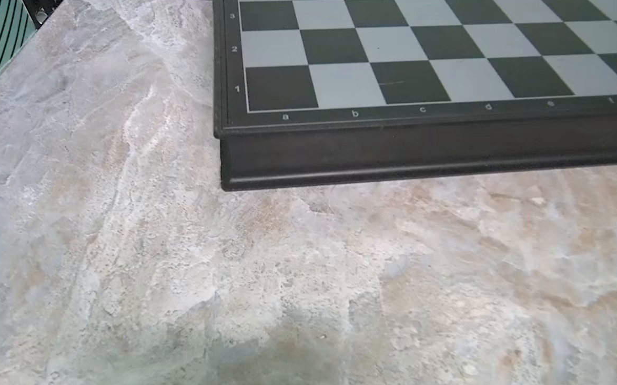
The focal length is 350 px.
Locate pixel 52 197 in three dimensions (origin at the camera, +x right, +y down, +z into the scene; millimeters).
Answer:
(-152, 3, 198)

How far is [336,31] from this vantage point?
25.7cm

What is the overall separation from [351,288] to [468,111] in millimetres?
118

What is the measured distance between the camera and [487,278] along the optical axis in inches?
7.65

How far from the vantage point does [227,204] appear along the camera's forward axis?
0.209 m

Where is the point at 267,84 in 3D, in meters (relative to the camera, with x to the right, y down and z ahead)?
(-0.025, -0.059, 0.217)

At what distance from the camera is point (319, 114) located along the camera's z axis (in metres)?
0.205

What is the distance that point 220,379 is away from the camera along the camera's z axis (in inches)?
5.84

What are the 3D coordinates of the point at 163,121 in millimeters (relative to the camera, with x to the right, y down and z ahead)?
(-103, -46, 246)

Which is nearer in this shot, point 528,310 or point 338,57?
point 528,310

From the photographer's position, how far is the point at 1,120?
9.21 inches

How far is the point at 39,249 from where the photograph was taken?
177 mm

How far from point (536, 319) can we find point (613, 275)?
0.058 metres

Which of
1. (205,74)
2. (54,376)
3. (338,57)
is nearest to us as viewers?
(54,376)

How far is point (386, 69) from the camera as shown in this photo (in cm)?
23.5

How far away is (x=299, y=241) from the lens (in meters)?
0.197

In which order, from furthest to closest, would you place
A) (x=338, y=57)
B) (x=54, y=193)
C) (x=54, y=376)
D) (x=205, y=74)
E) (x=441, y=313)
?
(x=205, y=74) → (x=338, y=57) → (x=54, y=193) → (x=441, y=313) → (x=54, y=376)

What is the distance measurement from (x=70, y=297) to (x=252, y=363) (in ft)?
0.318

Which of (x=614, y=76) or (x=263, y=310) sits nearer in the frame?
(x=263, y=310)

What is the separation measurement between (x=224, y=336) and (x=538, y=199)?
20.5cm

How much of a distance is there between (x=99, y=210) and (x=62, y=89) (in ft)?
0.396

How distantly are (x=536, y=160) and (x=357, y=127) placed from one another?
12.8 cm

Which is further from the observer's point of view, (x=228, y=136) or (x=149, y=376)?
(x=228, y=136)
